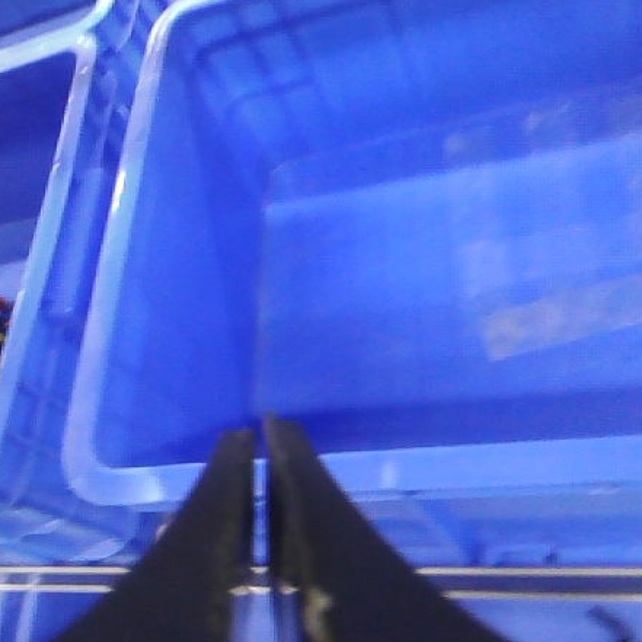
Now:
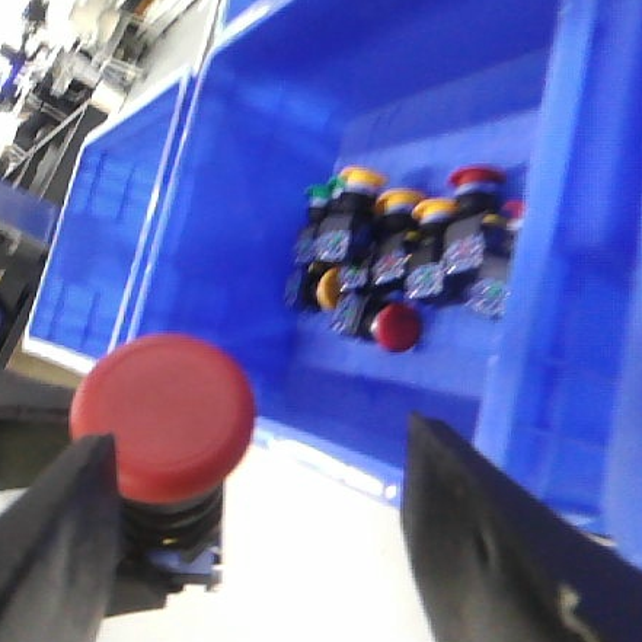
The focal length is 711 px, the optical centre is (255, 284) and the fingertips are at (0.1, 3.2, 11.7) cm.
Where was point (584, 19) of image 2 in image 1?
[64, 175]
